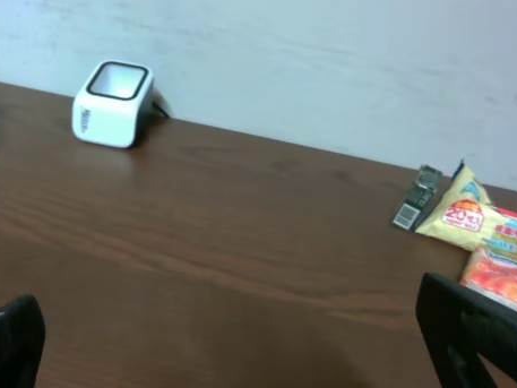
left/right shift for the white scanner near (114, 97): left by 13.8 cm
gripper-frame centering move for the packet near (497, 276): right by 26.4 cm, down by 15.4 cm
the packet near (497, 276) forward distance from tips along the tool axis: 20.8 cm
